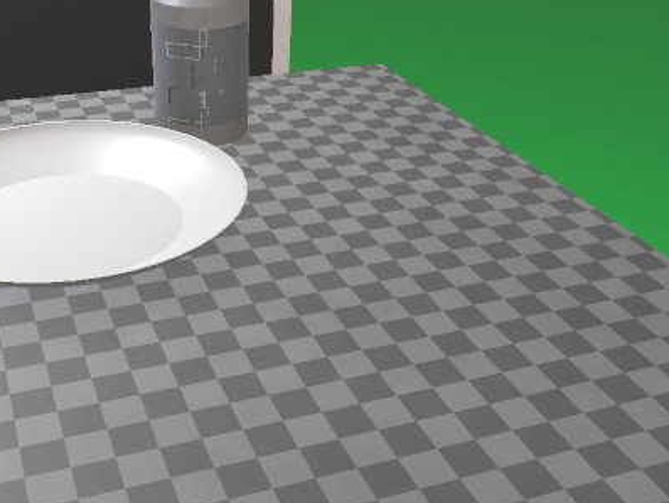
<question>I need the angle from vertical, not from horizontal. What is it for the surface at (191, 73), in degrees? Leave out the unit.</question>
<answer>0</answer>
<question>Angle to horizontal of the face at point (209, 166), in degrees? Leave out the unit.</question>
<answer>35</answer>
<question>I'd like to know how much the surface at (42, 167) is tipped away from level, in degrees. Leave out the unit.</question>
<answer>23</answer>
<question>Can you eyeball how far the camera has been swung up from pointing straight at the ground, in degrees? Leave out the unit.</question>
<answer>61</answer>
